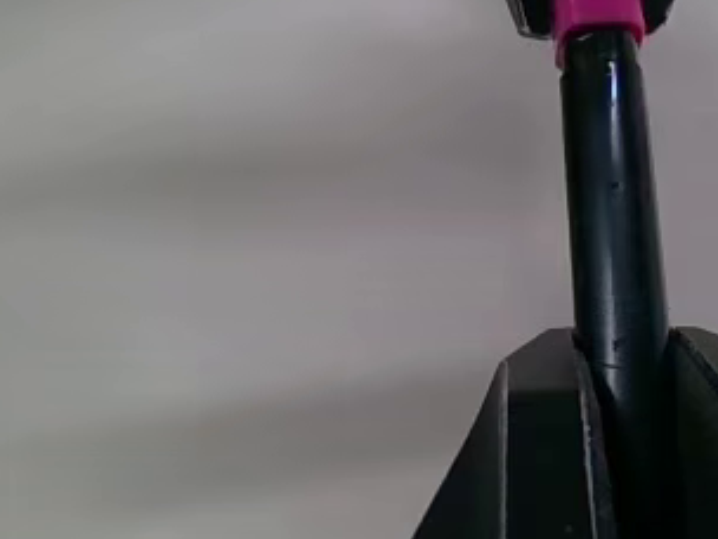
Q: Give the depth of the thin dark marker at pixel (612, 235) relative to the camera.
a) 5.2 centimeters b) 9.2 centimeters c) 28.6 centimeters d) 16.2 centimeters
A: b) 9.2 centimeters
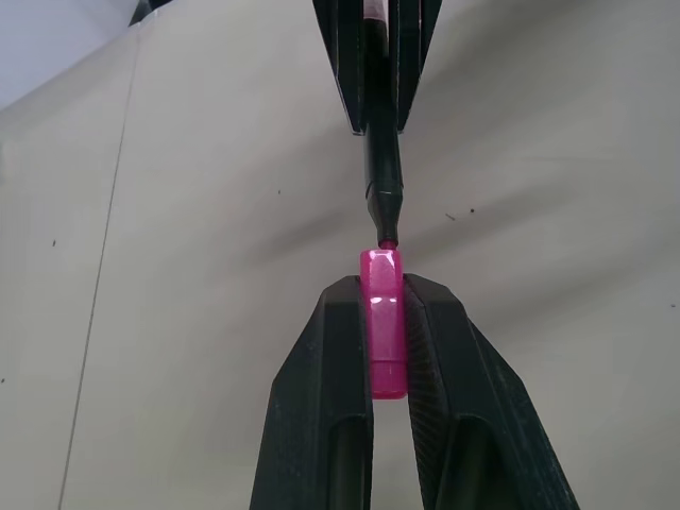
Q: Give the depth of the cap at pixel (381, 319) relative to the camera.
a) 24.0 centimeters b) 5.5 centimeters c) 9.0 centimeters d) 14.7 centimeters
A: c) 9.0 centimeters
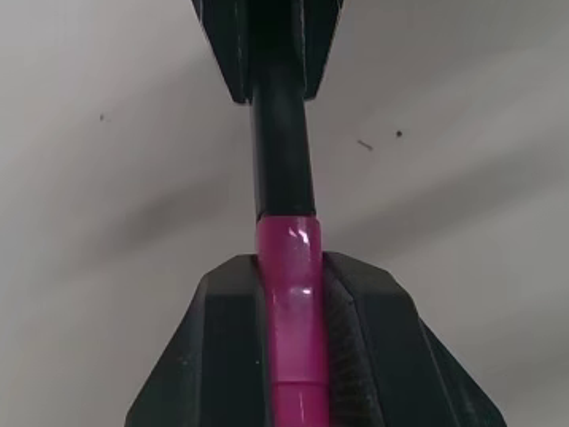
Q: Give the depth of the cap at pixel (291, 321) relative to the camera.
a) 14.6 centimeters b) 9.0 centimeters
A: b) 9.0 centimeters
